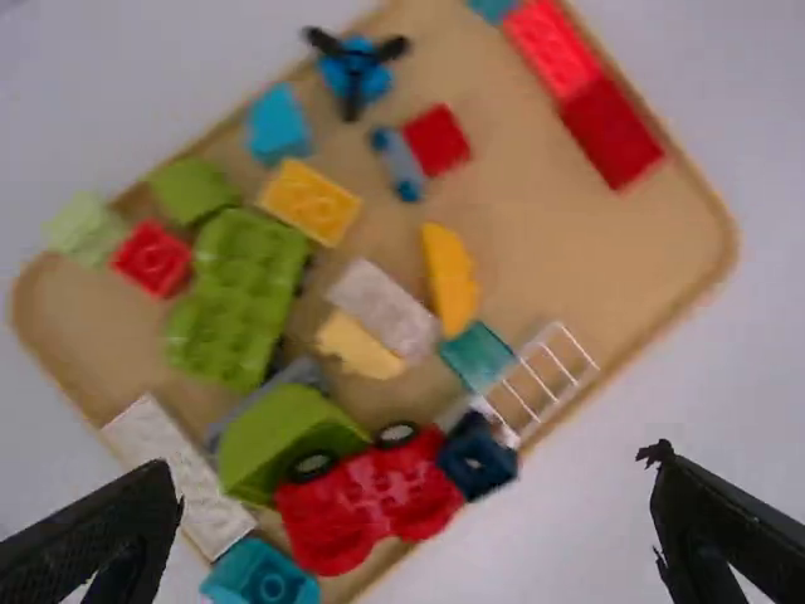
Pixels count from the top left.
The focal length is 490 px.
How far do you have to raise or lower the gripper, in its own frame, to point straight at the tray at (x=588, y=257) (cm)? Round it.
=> down: 4 cm
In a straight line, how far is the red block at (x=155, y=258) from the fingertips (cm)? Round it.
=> 23 cm
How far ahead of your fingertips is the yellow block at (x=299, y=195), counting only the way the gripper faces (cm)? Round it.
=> 20 cm
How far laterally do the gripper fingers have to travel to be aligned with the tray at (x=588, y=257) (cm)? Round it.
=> right: 11 cm
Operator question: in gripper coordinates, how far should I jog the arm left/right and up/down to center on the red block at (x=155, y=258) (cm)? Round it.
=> left: 14 cm / down: 2 cm
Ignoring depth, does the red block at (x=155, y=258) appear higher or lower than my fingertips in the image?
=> higher
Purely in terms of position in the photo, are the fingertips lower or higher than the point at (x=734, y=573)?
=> higher
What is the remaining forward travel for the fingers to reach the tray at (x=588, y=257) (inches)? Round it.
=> 9 in
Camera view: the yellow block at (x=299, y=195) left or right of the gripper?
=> left
